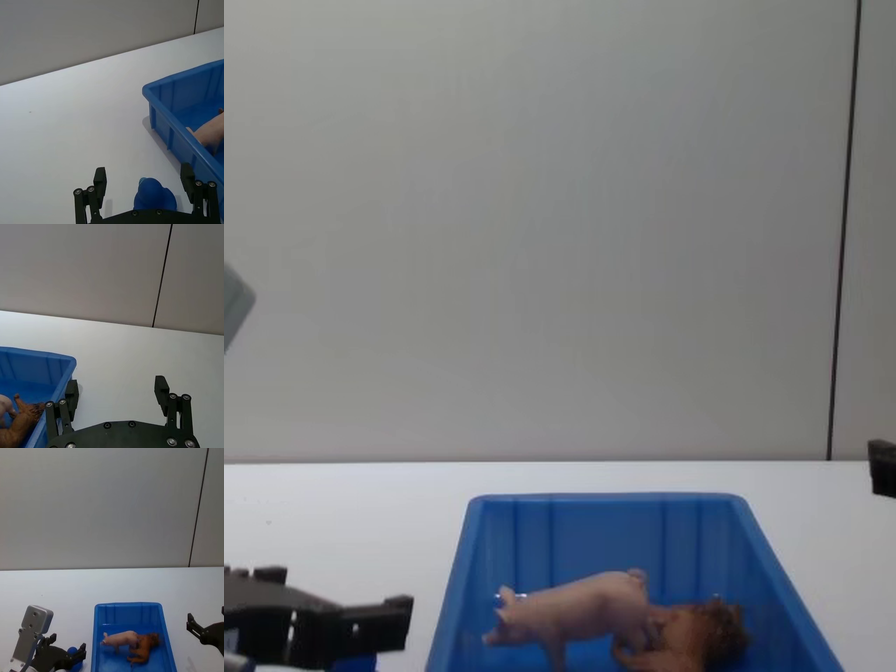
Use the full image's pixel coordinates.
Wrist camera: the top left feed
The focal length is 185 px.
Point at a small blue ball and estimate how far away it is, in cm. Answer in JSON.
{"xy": [153, 198], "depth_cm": 17.4}
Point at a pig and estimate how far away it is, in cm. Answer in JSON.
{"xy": [223, 126], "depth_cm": 21.8}
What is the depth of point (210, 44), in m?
0.517
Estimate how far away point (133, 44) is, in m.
0.518
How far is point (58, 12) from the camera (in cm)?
39.7
